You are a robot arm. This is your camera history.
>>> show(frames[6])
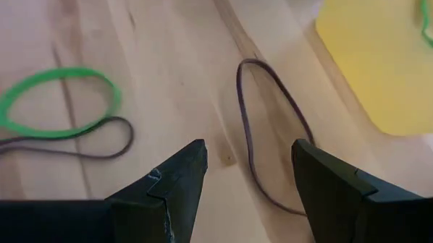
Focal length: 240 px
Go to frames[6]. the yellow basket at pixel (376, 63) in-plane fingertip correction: 0.08 metres to the right and 0.03 metres up.
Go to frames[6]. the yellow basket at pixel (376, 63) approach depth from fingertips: 0.04 metres.
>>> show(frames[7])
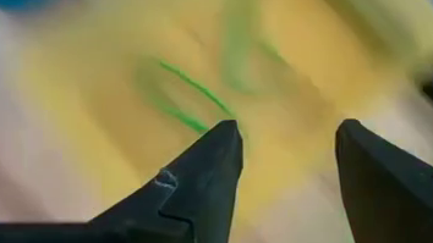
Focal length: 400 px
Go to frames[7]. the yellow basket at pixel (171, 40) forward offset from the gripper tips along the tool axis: 0.15 metres.
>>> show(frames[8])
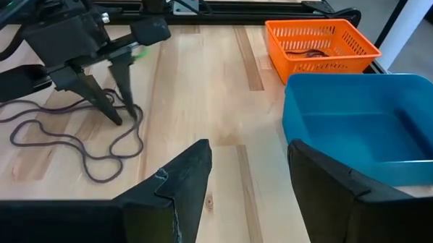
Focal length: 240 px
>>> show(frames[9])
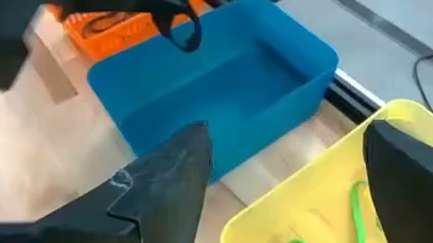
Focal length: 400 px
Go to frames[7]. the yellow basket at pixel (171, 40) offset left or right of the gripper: 0.07 metres to the left.
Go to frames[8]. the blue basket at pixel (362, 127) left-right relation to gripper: Right.
